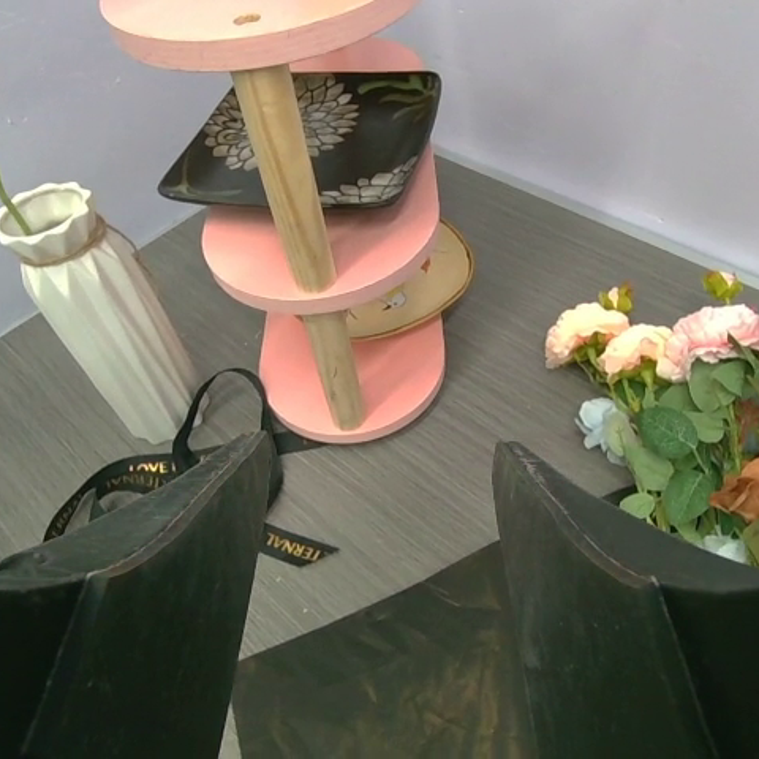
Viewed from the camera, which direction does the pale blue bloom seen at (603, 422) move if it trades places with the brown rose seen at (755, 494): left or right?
right

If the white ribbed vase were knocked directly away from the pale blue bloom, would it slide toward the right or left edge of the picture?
left

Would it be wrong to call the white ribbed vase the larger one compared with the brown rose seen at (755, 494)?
no

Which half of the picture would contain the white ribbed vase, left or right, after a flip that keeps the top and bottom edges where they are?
right

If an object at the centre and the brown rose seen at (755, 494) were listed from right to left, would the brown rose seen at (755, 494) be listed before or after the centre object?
before

